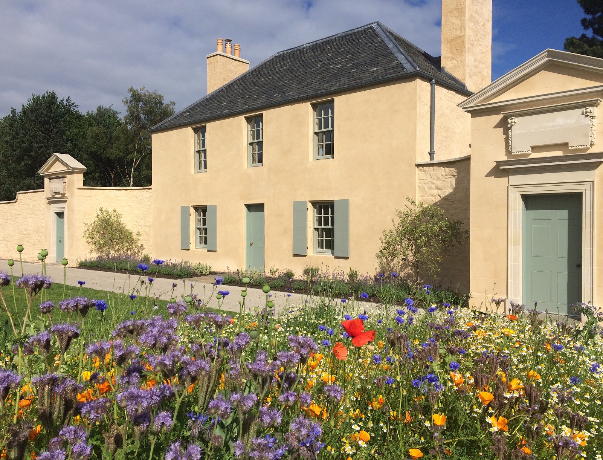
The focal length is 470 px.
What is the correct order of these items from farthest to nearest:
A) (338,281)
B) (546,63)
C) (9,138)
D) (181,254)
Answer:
(9,138)
(181,254)
(338,281)
(546,63)

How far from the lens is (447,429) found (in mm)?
2611

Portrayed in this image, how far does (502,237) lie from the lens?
28.3ft

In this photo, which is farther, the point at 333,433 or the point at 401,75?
the point at 401,75

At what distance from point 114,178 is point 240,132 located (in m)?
23.4

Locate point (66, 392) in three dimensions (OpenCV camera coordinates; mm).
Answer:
(-813, 562, 1613)

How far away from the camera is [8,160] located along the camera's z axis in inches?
1256

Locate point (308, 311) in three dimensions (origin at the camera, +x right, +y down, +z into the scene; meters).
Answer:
(0.08, 0.97, 5.54)

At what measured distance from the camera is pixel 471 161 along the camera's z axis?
9.07m

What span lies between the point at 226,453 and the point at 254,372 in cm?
33

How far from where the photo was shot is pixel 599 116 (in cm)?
761

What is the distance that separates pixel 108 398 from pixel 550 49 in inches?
340

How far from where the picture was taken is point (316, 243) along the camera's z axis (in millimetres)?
13281

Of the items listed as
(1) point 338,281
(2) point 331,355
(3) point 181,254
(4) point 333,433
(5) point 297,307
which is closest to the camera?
(4) point 333,433

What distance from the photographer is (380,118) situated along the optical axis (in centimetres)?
1164

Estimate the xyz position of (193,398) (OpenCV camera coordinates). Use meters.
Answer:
(-0.51, 0.79, 2.19)

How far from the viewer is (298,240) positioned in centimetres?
1329

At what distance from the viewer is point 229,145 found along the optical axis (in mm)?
15422

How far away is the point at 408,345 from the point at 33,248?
21.7 m

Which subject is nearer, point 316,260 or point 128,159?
point 316,260

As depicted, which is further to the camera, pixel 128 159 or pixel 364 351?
pixel 128 159

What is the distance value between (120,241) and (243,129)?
23.0ft

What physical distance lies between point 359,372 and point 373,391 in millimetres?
239
